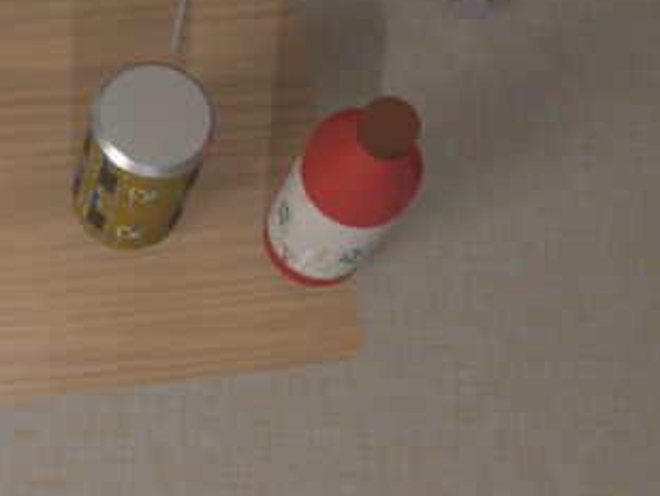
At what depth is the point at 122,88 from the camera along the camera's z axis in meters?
0.842

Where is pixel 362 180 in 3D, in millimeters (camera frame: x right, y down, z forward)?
(16, -35, 841)

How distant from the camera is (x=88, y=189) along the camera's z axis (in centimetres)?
88.7

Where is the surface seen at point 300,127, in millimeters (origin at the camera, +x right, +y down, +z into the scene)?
(-18, -74, 995)

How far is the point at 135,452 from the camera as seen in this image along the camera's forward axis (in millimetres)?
904

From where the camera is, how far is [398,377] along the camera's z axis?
3.138ft

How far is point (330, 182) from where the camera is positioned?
84.9cm

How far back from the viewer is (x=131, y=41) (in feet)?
3.240

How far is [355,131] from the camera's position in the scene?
835mm

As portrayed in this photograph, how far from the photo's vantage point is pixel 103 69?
97.7cm

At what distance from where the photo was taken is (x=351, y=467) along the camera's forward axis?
931 millimetres
